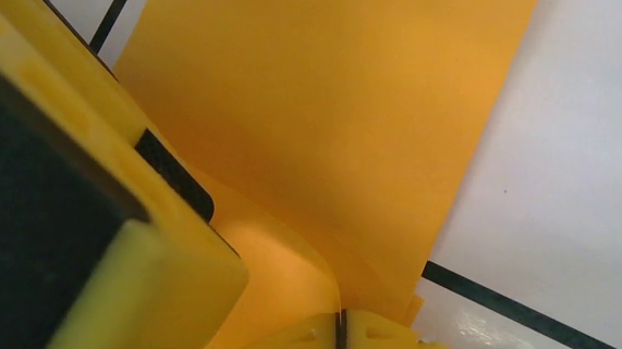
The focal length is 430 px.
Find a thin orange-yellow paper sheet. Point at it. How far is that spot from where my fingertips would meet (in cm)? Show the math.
Where the fingertips would meet: pixel (342, 338), depth ≈ 9.3 cm
Thin orange-yellow paper sheet: pixel (319, 58), depth ≈ 10.8 cm
Forward = object depth - fingertip depth = 10.8 - 9.3 = 1.5 cm
Right of the fingertips ≈ -0.5 cm
Down from the fingertips ≈ -6.5 cm
Distance = √(forward² + right² + down²) = √(1.5² + (-0.5)² + (-6.5)²) = 6.7 cm
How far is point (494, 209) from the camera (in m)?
0.10
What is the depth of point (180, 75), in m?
0.11
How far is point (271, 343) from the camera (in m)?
0.08
